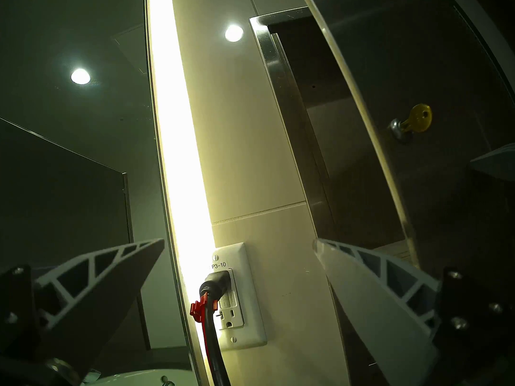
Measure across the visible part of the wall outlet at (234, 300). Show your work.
Actual span ≈ 12.1 cm
Opposite edges: (223, 246), (244, 347)
Apparent span = √((244 - 223)² + (347 - 246)²) = 103 px
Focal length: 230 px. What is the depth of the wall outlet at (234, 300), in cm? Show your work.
Distance = focal length × actual span / apparent span = 230 × 12.1 / 103 = 27.0 cm
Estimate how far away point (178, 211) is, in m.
0.274
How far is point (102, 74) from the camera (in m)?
1.367
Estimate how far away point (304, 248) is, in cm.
27.1
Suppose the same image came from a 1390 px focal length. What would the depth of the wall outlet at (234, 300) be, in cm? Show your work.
Distance = focal length × actual span / apparent span = 1390 × 12.1 / 103 = 163.3 cm
